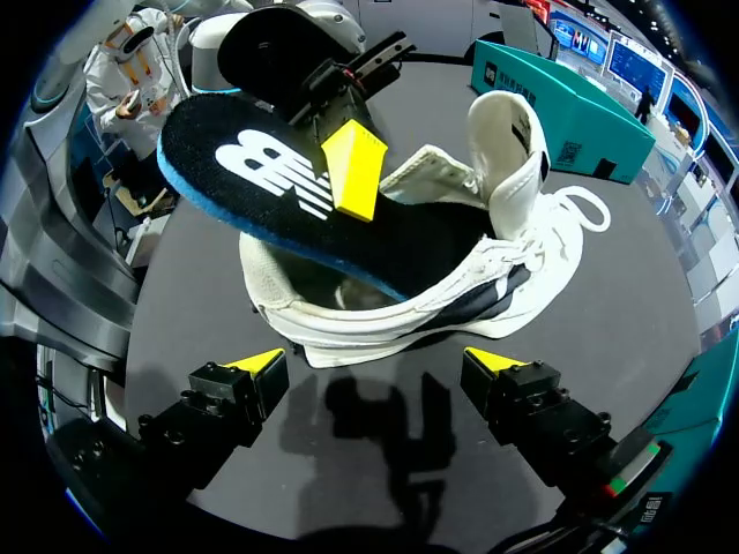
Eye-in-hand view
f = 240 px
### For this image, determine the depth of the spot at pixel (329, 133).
Around 10.0cm

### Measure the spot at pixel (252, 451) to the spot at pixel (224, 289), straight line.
Around 16.8cm

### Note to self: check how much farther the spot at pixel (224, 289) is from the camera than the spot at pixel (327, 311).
Around 10.8cm

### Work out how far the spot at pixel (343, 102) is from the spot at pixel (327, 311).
Around 10.8cm

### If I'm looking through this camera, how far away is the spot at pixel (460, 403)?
Around 16.3cm

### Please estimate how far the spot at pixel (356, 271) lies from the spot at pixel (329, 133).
Around 6.5cm

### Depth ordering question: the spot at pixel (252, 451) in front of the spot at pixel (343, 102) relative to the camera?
No

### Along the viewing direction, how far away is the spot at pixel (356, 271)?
Around 9.5cm

